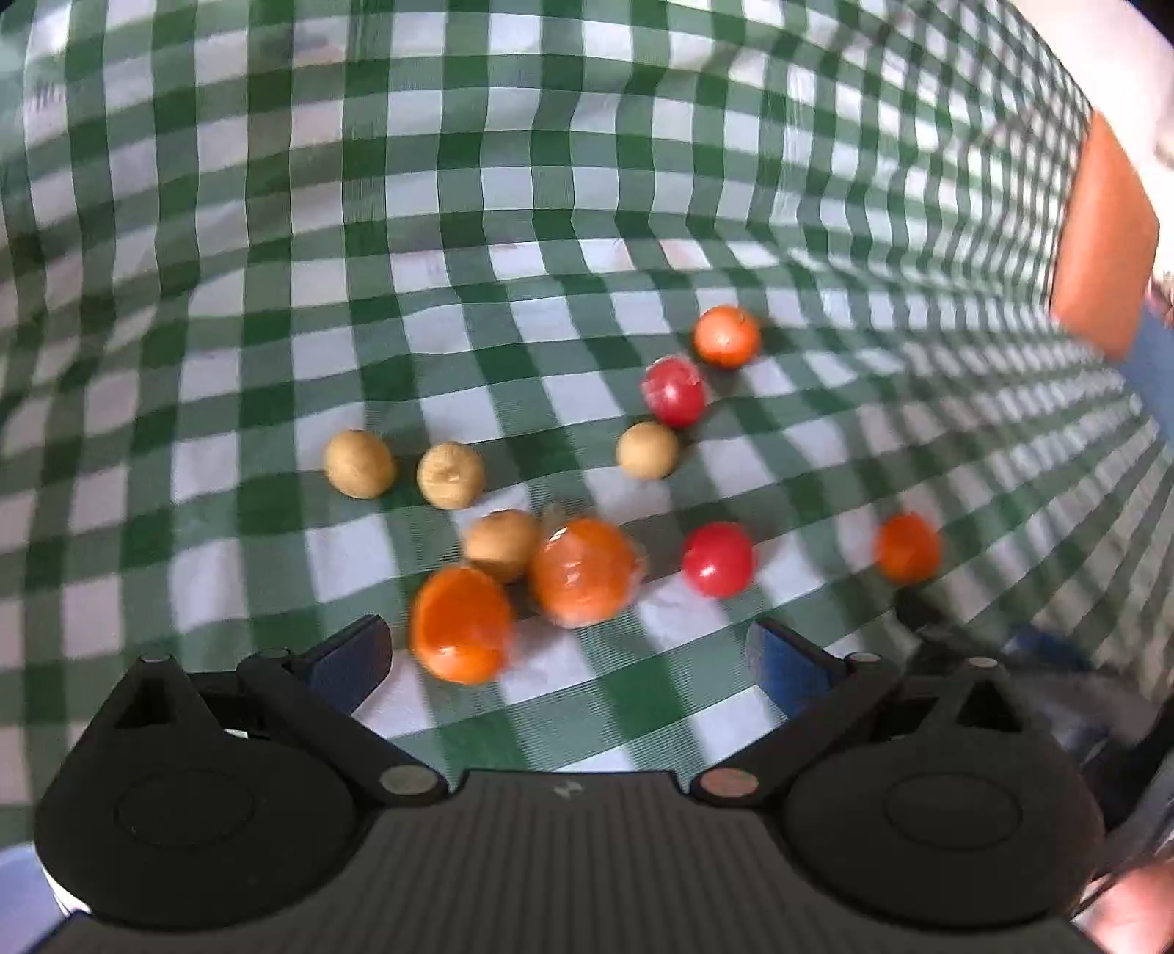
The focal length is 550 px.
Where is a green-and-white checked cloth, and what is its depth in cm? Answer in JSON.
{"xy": [513, 219], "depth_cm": 31.0}
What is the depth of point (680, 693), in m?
0.18
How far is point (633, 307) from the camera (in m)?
0.30
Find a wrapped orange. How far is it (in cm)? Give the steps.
Position in the image: (582, 571)
Edges: (542, 609), (629, 538)
Apparent size = √((629 - 542)² + (609 - 538)²) = 112 px
Actual size ≈ 3.8 cm
Distance = focal length · actual size / apparent size = 550 · 3.8 / 112 = 18.7 cm
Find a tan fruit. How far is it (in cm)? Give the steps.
Position in the image: (501, 545)
Edges: (475, 522), (532, 558)
Apparent size = √((532 - 475)² + (558 - 522)²) = 67 px
Actual size ≈ 2.4 cm
Distance = focal length · actual size / apparent size = 550 · 2.4 / 67 = 19.7 cm
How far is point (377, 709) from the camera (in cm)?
16.1
